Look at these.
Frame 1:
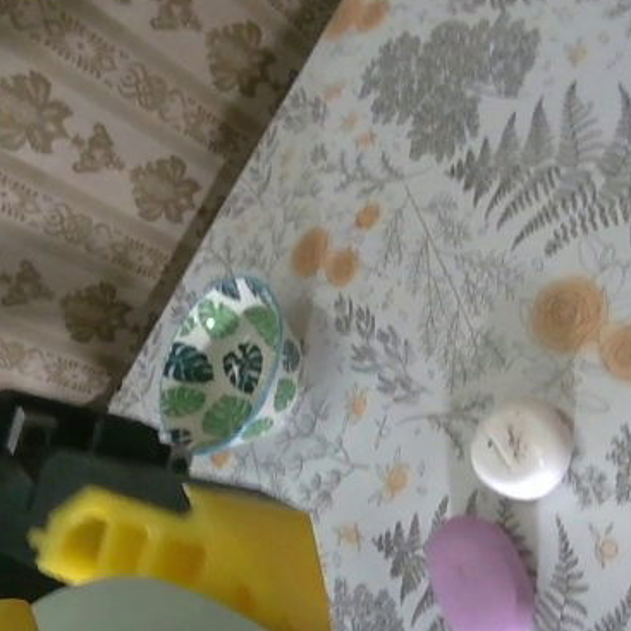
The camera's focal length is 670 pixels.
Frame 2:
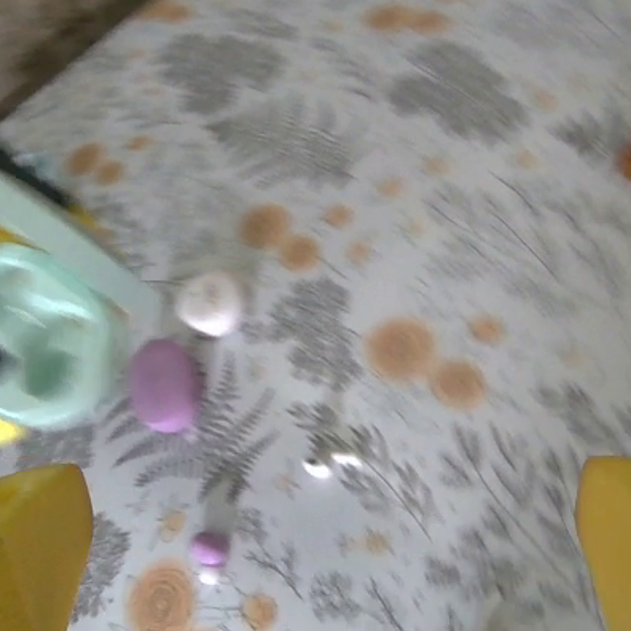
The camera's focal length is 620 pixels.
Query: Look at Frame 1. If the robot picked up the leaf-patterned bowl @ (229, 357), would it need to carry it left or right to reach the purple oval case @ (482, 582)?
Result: right
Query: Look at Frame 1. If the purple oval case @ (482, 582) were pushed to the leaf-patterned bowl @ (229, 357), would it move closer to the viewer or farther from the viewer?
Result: farther
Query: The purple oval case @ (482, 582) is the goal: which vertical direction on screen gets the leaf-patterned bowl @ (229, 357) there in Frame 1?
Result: down
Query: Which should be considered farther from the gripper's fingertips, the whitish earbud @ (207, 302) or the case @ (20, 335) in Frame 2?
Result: the whitish earbud
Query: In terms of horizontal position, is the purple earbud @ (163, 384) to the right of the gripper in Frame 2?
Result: no
